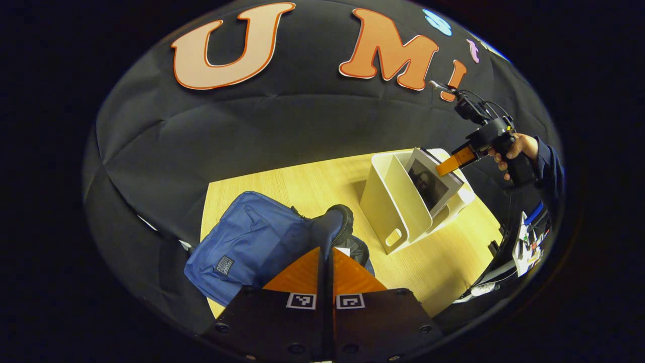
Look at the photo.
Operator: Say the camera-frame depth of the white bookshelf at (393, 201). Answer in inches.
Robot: It's roughly 13.1 in from the lens.
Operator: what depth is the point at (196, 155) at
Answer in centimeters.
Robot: The depth is 39.7 cm.
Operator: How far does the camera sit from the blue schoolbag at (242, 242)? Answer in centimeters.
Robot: Maybe 29.7 cm.
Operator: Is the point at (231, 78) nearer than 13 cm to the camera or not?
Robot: no
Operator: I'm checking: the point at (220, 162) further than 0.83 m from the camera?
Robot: no
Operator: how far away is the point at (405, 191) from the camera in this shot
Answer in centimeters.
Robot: Approximately 39.8 cm.
